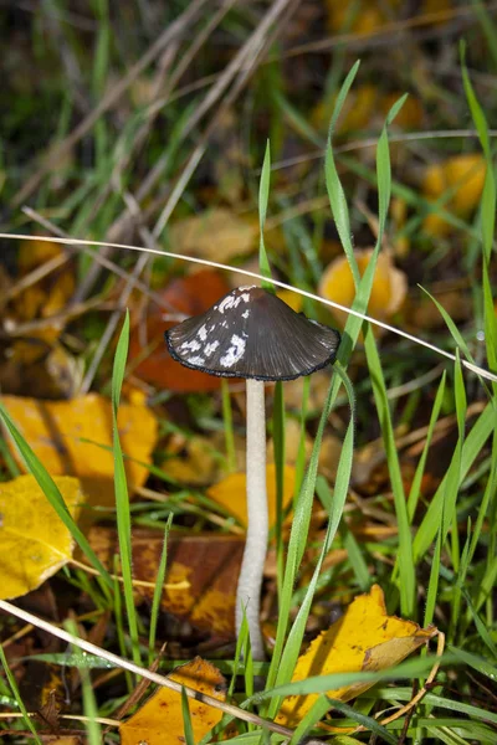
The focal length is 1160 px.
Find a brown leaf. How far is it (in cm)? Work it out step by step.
Pixel: (184, 565)
Edge pixels: (95, 527), (234, 599)
Size in the image = √((234 - 95)² + (599 - 527)²) = 157 px
Real size ≈ 6.8 cm
Depth = focal length · real size / size in the image = 1160 · 6.8 / 157 = 50.2 cm
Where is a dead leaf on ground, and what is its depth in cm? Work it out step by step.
Pixel: (354, 651)
Edge pixels: (277, 717), (401, 618)
Size in the image = √((401 - 277)² + (717 - 618)²) = 159 px
Real size ≈ 5.8 cm
Depth = focal length · real size / size in the image = 1160 · 5.8 / 159 = 42.3 cm
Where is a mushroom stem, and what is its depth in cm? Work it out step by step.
Pixel: (254, 522)
Edge pixels: (254, 658), (259, 380)
Size in the image = √((259 - 254)² + (658 - 380)²) = 278 px
Real size ≈ 10.8 cm
Depth = focal length · real size / size in the image = 1160 · 10.8 / 278 = 45.1 cm
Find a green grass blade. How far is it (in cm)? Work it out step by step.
Pixel: (333, 523)
Edge pixels: (271, 717), (346, 374)
Size in the image = √((346 - 271)² + (717 - 374)²) = 351 px
Real size ≈ 12.1 cm
Depth = focal length · real size / size in the image = 1160 · 12.1 / 351 = 40.0 cm
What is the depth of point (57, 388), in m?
0.660
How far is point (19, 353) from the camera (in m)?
0.673
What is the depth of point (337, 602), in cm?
49.5
